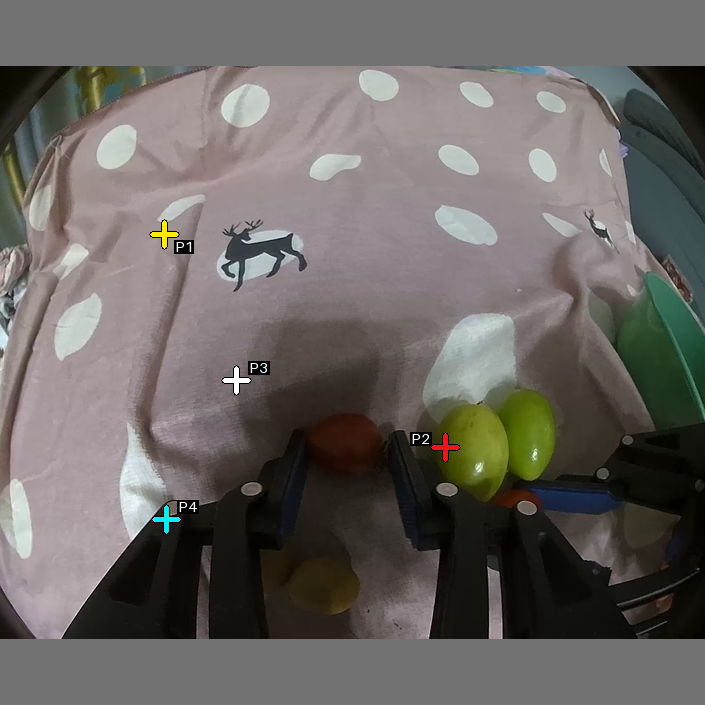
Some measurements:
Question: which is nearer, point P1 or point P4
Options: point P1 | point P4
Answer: point P4

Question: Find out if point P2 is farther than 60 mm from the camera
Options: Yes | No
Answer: Yes

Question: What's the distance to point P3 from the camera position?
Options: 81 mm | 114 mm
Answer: 114 mm

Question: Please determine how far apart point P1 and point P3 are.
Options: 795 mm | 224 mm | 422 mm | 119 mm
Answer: 224 mm

